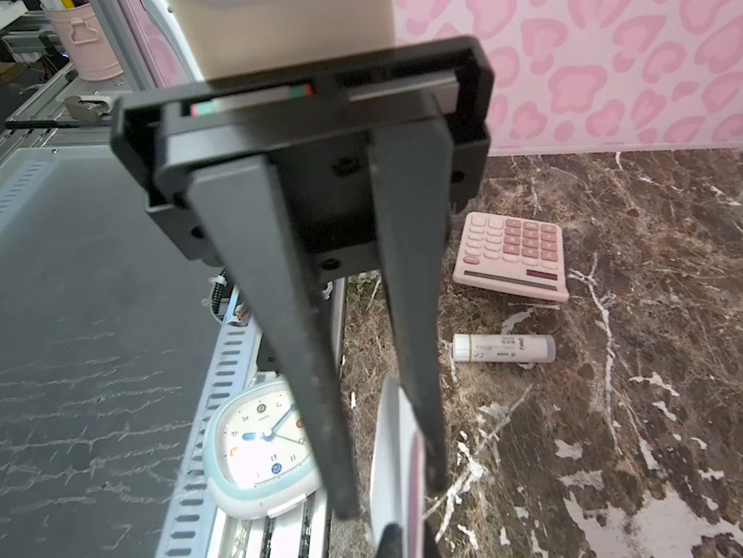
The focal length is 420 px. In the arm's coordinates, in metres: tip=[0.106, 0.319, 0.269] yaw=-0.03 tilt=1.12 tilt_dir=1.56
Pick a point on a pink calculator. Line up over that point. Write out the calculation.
Pink calculator: pixel (510, 252)
Spot straight below the gripper: (400, 510)
Offset right in the picture ~ 0.118 m
Offset up in the picture ~ 0.292 m
Picture right, in the arm's axes = (cos(yaw), sin(yaw)) = (cos(-0.03), sin(-0.03)) = (1.000, -0.030)
Picture up, in the arm's axes = (-sin(yaw), cos(yaw)) = (0.030, 1.000)
Move = offset right * picture right + offset up * picture up = 0.118 * (1.000, -0.030) + 0.292 * (0.030, 1.000) = (0.127, 0.288) m
Target = tip + move = (0.106, 0.319) + (0.127, 0.288) = (0.233, 0.607) m
Length of the move = sqrt(0.127**2 + 0.288**2) = 0.315 m
Lined up before the move (within 0.02 m)? 0.315 >= 0.02, so no
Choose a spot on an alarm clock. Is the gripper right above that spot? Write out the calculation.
Alarm clock: pixel (260, 465)
Spot straight below the gripper: (400, 510)
Offset right in the picture ~ -0.118 m
Offset up in the picture ~ 0.071 m
Picture right, in the arm's axes = (cos(yaw), sin(yaw)) = (cos(-0.03), sin(-0.03)) = (1.000, -0.030)
Picture up, in the arm's axes = (-sin(yaw), cos(yaw)) = (0.030, 1.000)
Move = offset right * picture right + offset up * picture up = -0.118 * (1.000, -0.030) + 0.071 * (0.030, 1.000) = (-0.116, 0.075) m
Target = tip + move = (0.106, 0.319) + (-0.116, 0.075) = (-0.010, 0.394) m
Length of the move = sqrt((-0.116)**2 + 0.075**2) = 0.138 m
Lined up (within 0.02 m)? 0.138 >= 0.02, so no
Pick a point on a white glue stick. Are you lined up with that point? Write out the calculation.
White glue stick: pixel (480, 349)
Spot straight below the gripper: (400, 510)
Offset right in the picture ~ 0.070 m
Offset up in the picture ~ 0.174 m
Picture right, in the arm's axes = (cos(yaw), sin(yaw)) = (cos(-0.03), sin(-0.03)) = (1.000, -0.030)
Picture up, in the arm's axes = (-sin(yaw), cos(yaw)) = (0.030, 1.000)
Move = offset right * picture right + offset up * picture up = 0.070 * (1.000, -0.030) + 0.174 * (0.030, 1.000) = (0.075, 0.172) m
Target = tip + move = (0.106, 0.319) + (0.075, 0.172) = (0.181, 0.491) m
Length of the move = sqrt(0.075**2 + 0.172**2) = 0.188 m
Lined up (within 0.02 m)? 0.188 >= 0.02, so no
